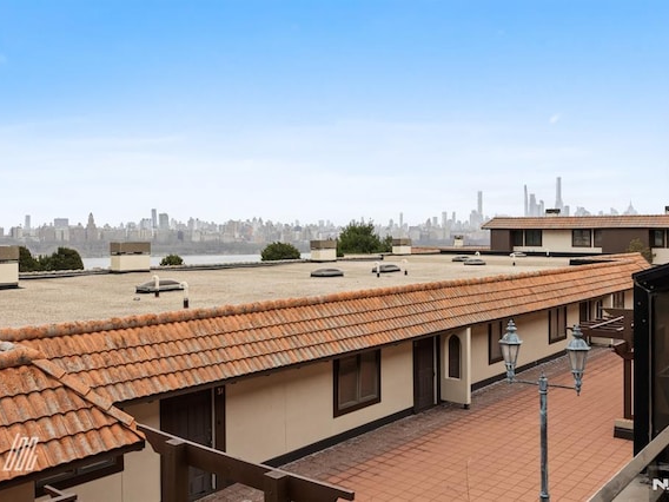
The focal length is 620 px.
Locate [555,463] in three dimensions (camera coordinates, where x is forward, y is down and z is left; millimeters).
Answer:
(12827, 4433, -4605)

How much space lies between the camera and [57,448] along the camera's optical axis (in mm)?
6775

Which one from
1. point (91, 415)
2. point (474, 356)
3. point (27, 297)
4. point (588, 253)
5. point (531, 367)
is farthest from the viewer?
point (588, 253)

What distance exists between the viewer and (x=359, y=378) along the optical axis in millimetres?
14490

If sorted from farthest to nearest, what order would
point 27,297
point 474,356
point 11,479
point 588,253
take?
point 588,253 → point 474,356 → point 27,297 → point 11,479

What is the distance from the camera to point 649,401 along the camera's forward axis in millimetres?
5125

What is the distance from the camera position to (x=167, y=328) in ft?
35.2

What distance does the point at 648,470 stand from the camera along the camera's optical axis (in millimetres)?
4546

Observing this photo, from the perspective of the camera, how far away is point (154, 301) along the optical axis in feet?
46.0

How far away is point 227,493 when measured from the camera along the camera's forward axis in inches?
459

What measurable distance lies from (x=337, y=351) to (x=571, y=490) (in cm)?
517

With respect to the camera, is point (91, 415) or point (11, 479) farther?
point (91, 415)

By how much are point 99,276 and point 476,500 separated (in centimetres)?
1436

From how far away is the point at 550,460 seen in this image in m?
13.0

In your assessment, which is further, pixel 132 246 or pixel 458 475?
pixel 132 246

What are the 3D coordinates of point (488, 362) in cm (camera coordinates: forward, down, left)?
(1898, 343, -473)

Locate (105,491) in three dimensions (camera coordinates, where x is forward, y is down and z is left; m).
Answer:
(9.91, 3.82, 3.63)

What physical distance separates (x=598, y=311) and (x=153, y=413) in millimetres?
20815

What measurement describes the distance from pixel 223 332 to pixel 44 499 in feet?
13.2

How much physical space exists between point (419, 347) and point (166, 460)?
10400mm

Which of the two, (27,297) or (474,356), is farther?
(474,356)

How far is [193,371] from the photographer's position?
408 inches

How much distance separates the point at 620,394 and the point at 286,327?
11076mm
